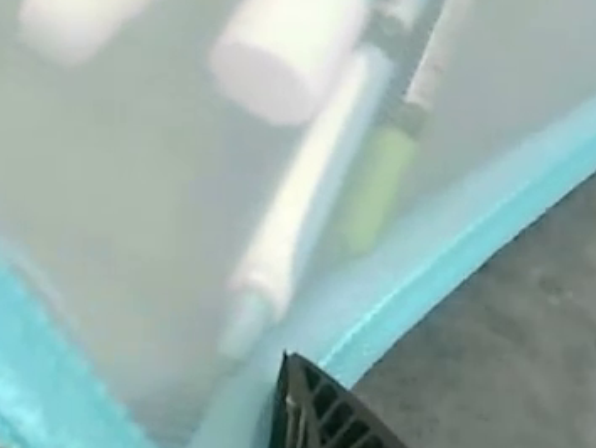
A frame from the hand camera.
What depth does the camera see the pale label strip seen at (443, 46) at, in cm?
18.1 cm
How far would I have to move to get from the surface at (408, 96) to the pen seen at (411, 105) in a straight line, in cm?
0.2 cm
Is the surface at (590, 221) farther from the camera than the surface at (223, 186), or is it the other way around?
The surface at (590, 221)
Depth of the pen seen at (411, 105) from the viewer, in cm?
17.6 cm
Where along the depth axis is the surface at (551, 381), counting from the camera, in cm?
20.3 cm
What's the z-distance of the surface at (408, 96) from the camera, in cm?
17.6 cm
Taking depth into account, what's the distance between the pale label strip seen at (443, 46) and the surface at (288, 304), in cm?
7.1 cm
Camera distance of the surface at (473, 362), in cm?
19.8 cm
